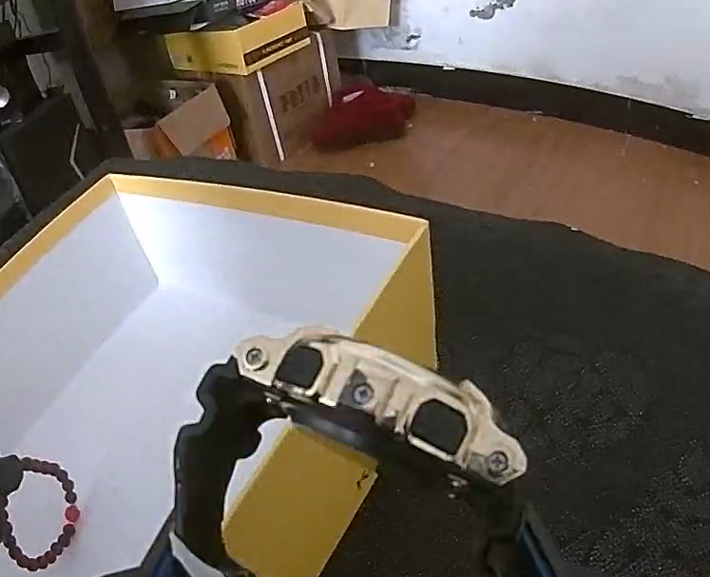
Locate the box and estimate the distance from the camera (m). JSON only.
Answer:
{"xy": [399, 322], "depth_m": 0.262}

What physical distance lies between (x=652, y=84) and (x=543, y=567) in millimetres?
1521

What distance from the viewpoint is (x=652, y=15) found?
117.8 centimetres

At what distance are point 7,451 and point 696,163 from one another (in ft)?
5.004

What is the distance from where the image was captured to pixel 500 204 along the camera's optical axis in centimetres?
123.6

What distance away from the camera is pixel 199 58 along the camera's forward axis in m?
1.303

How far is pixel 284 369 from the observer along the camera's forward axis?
3.83 inches

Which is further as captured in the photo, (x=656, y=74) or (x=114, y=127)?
(x=656, y=74)

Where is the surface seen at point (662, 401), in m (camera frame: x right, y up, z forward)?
(0.183, -0.062, 0.308)

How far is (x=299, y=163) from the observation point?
147.0 cm

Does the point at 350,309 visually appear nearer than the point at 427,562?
No

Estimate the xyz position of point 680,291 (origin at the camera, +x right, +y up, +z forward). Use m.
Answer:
(0.232, 0.005, 0.373)

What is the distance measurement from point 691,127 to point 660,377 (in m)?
1.273

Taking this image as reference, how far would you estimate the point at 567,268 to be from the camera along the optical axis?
403mm

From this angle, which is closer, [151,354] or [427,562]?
[427,562]

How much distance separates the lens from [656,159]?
1.310 metres

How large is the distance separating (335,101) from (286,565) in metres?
1.483

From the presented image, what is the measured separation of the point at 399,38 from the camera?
160.2 cm

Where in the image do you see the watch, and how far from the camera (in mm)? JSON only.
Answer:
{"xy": [380, 408], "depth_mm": 89}
